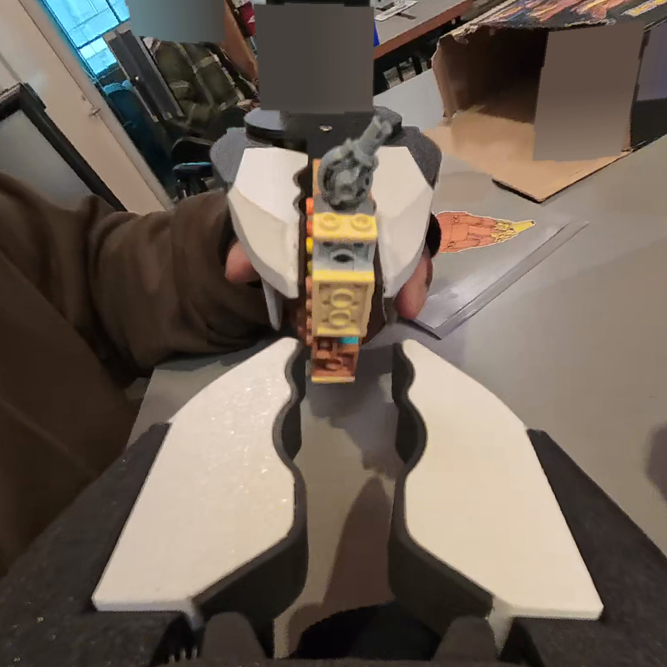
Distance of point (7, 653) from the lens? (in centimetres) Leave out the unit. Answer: 5.4
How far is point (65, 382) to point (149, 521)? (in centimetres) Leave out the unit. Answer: 27.8
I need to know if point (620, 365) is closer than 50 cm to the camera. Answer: Yes
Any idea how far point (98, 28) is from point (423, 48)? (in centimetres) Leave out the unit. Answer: 438.1
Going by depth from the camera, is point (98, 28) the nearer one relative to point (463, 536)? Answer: No
